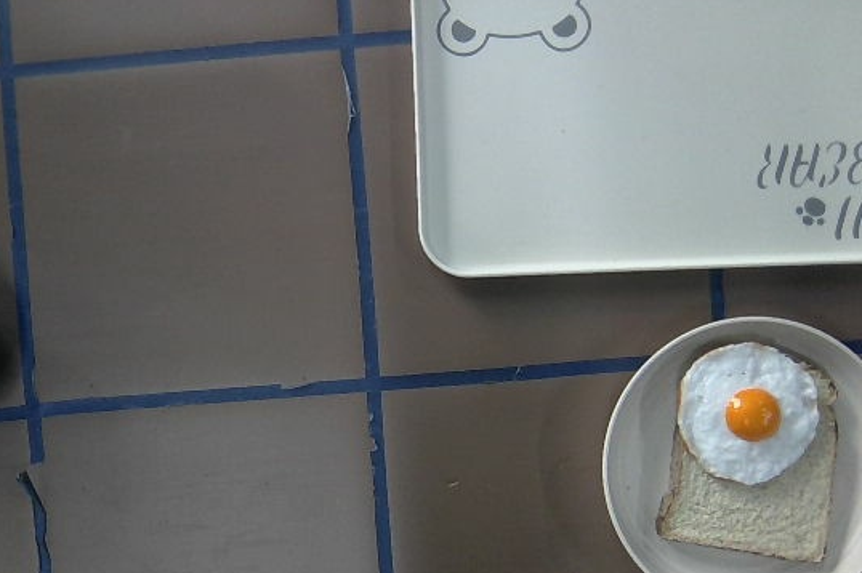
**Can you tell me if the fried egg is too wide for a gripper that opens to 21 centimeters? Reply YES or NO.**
NO.

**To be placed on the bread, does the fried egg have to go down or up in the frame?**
Down.

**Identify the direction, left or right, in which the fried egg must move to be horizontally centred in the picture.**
Left.

